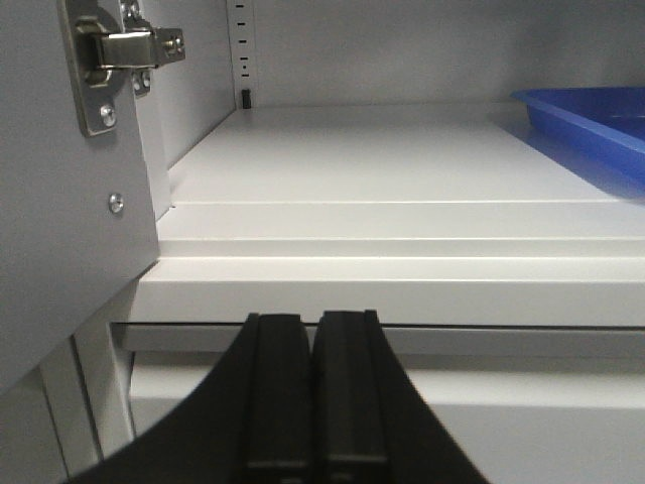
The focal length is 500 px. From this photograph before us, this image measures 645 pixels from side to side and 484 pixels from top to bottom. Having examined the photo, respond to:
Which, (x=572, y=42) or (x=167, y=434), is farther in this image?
(x=572, y=42)

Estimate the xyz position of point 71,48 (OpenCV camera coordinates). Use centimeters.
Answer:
(-9.0, -6.4, 18.7)

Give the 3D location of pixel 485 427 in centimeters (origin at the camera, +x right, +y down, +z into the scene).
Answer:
(8.9, 10.6, 25.6)

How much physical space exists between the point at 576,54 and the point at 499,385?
0.522 meters

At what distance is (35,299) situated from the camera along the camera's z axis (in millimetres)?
173

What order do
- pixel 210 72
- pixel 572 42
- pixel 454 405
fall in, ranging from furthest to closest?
1. pixel 572 42
2. pixel 210 72
3. pixel 454 405

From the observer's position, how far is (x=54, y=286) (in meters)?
0.183

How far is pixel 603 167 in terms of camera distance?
0.354 m

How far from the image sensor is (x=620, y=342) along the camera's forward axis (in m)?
0.237

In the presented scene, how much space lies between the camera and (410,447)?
74mm

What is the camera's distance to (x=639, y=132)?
449mm

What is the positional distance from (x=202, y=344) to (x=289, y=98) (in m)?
0.455

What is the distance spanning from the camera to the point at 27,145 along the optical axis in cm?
16.8

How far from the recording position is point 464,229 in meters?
0.268

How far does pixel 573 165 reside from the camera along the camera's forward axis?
0.363 meters

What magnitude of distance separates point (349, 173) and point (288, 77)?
31.2 centimetres

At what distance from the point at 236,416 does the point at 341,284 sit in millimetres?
161

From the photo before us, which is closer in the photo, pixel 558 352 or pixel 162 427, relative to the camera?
pixel 162 427

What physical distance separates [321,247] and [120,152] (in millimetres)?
107

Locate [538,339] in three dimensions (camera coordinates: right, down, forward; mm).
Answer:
(109, 57, 240)

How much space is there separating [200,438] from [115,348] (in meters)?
0.207

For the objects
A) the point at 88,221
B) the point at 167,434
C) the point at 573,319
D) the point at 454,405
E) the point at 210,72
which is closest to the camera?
the point at 167,434

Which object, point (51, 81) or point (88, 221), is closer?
point (51, 81)
